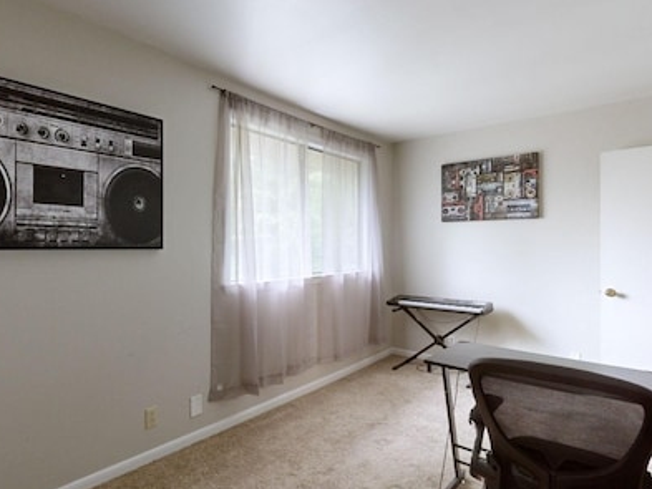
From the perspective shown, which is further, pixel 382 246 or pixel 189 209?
pixel 382 246

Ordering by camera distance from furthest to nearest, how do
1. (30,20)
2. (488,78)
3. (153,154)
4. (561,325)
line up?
1. (561,325)
2. (488,78)
3. (153,154)
4. (30,20)

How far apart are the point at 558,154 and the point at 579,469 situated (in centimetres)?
317

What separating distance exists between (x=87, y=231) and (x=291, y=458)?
173 cm

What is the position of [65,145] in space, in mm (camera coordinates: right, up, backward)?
(-1293, 494, -1983)

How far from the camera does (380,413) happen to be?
9.97 feet

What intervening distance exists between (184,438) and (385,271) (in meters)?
2.68

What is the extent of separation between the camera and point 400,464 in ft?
7.66

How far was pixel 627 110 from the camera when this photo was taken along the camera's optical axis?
331 cm

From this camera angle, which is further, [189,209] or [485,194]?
[485,194]

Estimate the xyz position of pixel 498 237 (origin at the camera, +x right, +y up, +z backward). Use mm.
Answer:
(1692, 66, -3952)

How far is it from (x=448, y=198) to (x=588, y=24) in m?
2.22

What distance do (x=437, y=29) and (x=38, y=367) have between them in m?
2.65

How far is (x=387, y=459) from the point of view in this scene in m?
2.39

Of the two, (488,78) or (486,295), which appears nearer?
(488,78)

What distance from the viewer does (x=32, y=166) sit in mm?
1868

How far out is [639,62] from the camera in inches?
102

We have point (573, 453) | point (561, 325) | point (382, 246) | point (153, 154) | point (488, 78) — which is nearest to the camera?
point (573, 453)

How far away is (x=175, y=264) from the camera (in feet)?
8.20

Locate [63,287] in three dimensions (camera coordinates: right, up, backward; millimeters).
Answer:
(-1321, -217, -2015)

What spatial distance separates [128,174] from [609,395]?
7.60 ft

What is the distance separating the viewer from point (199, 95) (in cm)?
262

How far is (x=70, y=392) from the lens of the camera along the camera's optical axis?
2.04 m
